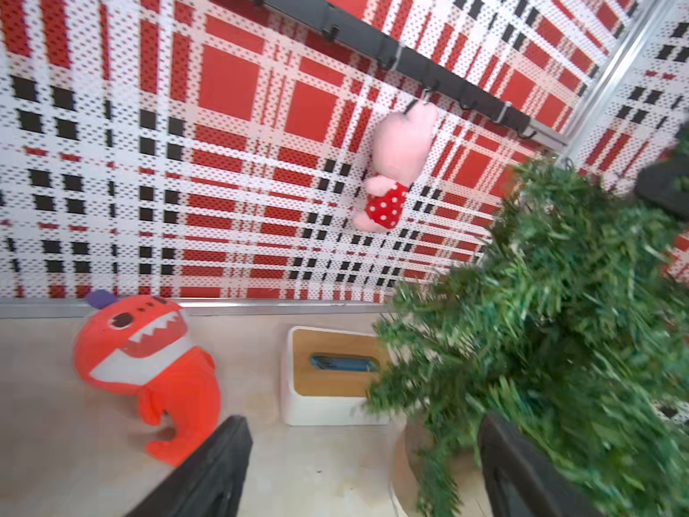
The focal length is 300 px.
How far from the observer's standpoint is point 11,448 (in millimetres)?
327

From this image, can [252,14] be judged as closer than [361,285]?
Yes

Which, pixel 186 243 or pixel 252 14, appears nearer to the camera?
pixel 252 14

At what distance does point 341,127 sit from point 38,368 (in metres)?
0.500

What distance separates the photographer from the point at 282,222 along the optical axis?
0.567 metres

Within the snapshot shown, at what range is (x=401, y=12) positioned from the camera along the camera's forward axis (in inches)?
16.36

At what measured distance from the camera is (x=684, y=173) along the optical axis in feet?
0.487

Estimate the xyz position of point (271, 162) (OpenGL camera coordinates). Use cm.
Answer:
(-11.4, 14.4, -49.2)

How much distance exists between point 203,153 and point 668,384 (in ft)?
1.727

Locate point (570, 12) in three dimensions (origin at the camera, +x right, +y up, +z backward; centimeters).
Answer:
(38.6, 39.1, -49.2)

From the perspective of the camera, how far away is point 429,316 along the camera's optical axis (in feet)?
0.710

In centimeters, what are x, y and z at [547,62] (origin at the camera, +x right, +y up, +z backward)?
(37.1, 33.5, -53.2)

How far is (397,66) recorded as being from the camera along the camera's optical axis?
1.371ft

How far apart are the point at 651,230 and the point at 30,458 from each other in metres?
0.555

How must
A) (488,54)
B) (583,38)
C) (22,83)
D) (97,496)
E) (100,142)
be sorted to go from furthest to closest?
1. (583,38)
2. (488,54)
3. (100,142)
4. (22,83)
5. (97,496)

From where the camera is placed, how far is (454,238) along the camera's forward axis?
2.423 ft

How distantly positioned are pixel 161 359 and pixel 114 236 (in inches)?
8.99

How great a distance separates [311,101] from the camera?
45.2 centimetres

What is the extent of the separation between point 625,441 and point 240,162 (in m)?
0.503

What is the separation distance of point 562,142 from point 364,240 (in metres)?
0.467

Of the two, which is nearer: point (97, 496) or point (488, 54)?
point (97, 496)

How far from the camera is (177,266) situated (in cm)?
54.8

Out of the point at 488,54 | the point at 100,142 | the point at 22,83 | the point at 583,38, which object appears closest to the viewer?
the point at 22,83
